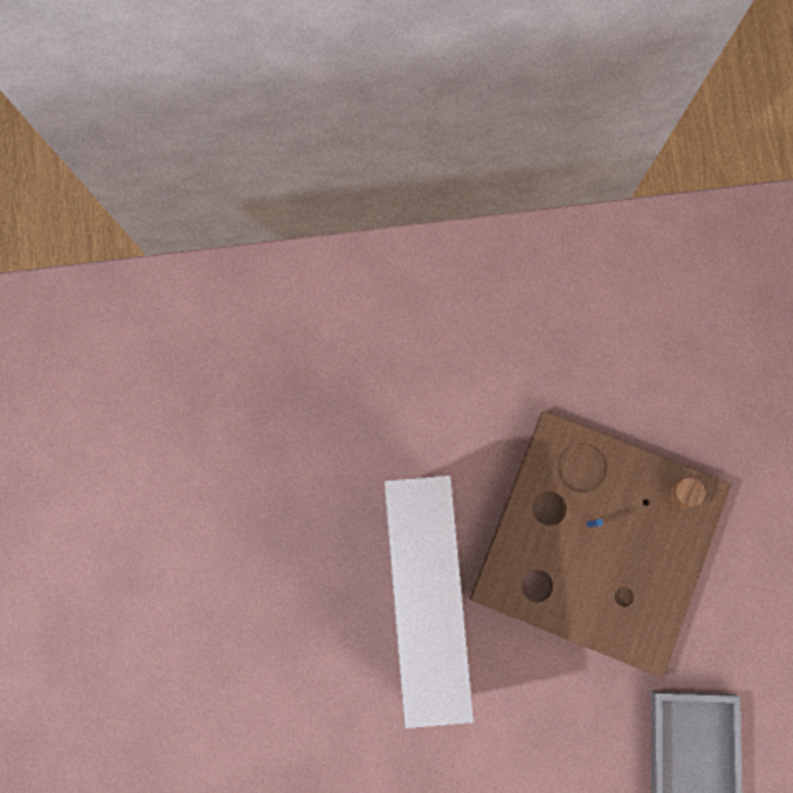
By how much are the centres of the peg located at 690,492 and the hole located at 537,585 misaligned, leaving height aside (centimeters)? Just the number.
13
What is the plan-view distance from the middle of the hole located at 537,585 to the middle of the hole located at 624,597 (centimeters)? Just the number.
6
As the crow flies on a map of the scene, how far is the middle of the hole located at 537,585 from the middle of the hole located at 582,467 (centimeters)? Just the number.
9
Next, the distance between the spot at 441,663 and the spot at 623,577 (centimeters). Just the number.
18
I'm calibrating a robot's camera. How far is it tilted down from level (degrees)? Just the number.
81
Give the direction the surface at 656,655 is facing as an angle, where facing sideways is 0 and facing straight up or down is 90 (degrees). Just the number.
90
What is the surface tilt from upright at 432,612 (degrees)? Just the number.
90
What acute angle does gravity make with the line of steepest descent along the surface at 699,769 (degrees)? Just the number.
90
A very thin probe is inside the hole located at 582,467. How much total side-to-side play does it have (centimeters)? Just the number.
4
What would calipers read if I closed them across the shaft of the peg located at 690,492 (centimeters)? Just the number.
2
